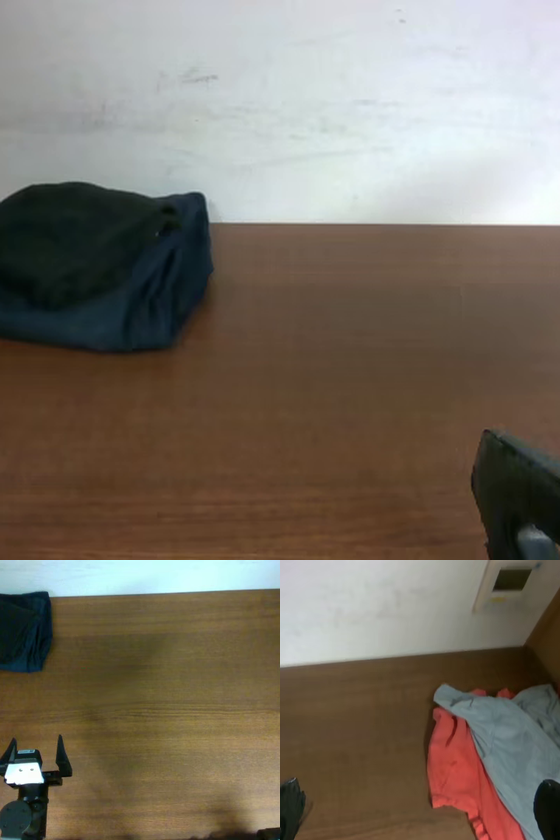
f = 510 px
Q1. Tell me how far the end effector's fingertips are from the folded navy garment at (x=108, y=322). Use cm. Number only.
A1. 30.8

